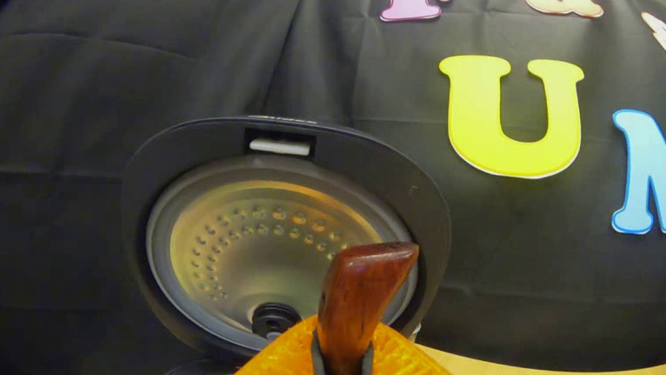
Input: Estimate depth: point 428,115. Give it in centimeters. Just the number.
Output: 57
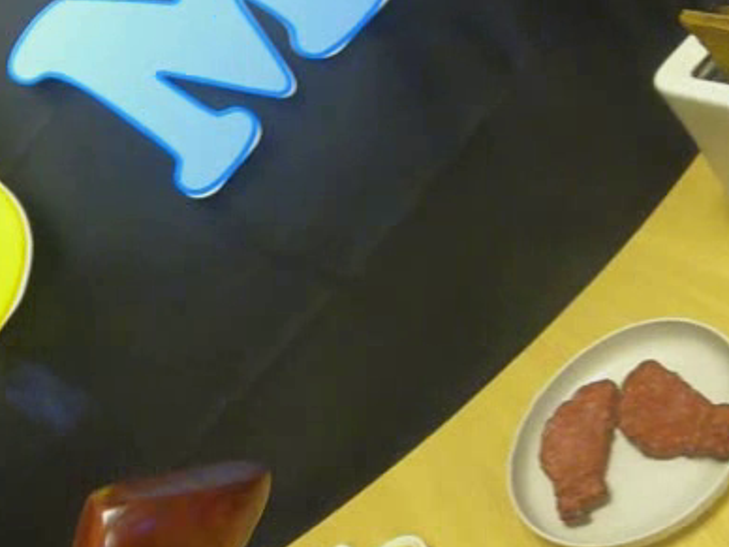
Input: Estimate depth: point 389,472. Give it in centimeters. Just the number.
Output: 65
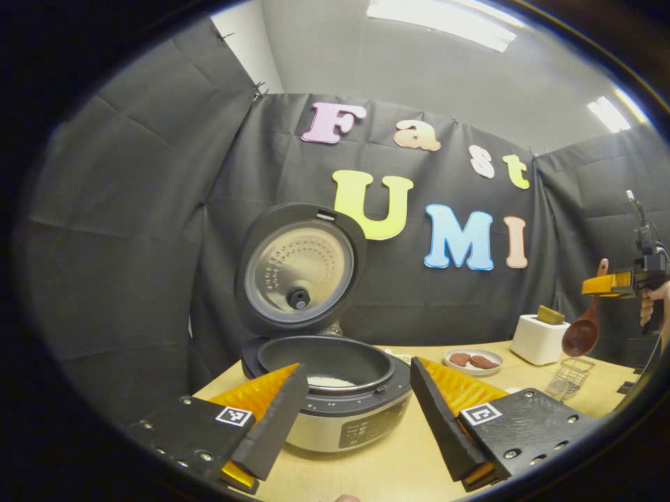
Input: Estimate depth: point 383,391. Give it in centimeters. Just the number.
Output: 23
